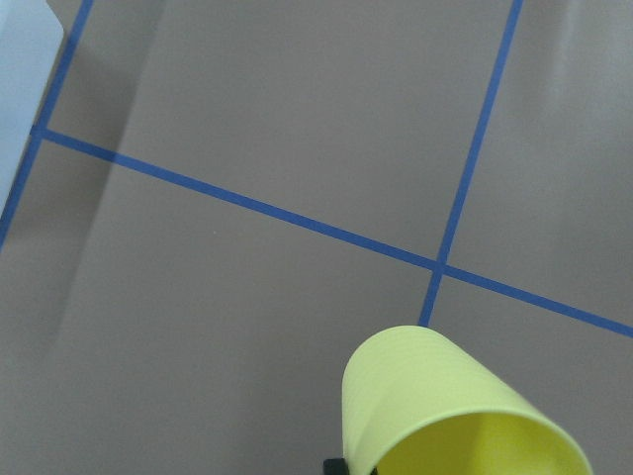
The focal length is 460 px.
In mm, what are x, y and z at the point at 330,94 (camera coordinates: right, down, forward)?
(14, -144, 453)

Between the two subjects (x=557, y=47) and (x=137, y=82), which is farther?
(x=557, y=47)

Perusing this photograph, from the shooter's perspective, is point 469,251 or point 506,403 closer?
point 506,403

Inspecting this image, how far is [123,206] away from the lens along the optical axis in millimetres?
430

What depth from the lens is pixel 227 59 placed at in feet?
1.465

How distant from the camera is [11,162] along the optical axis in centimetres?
40.9

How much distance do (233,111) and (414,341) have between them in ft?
1.079

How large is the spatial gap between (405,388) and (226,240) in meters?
0.311

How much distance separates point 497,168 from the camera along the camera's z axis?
18.24 inches

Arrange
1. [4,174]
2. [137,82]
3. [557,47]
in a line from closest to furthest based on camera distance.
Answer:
[4,174], [137,82], [557,47]

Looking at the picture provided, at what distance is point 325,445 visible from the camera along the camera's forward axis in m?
0.432

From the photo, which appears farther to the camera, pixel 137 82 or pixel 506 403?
pixel 137 82

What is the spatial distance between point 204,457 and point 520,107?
18.12 inches

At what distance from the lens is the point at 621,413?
459 millimetres

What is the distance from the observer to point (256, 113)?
17.56 inches

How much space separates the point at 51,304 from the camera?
0.420m

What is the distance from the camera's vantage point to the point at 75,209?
42.7 centimetres

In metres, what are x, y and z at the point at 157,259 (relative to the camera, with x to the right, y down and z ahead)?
(-0.149, 0.018, 0.430)

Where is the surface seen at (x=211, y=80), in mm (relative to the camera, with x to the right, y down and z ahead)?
(-102, -154, 444)

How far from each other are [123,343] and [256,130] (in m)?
0.236

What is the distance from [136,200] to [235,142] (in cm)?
10.7

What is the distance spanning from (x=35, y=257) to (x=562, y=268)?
50.7cm

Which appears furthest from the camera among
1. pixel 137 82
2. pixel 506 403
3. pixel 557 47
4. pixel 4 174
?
pixel 557 47
